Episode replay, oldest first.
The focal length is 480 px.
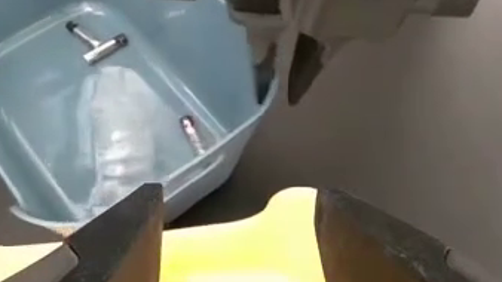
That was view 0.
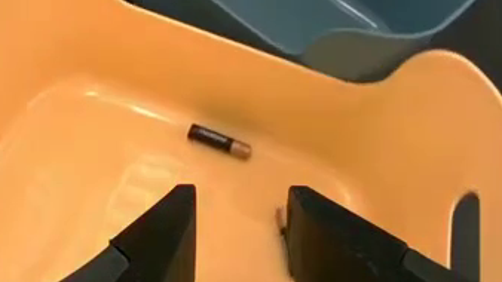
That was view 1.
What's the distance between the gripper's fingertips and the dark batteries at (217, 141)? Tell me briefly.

Around 22.3 cm to the dark batteries at (217, 141).

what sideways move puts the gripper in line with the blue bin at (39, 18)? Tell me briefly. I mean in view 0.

Probably 16.8 cm to the left.

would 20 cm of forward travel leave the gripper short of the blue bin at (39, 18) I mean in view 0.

yes

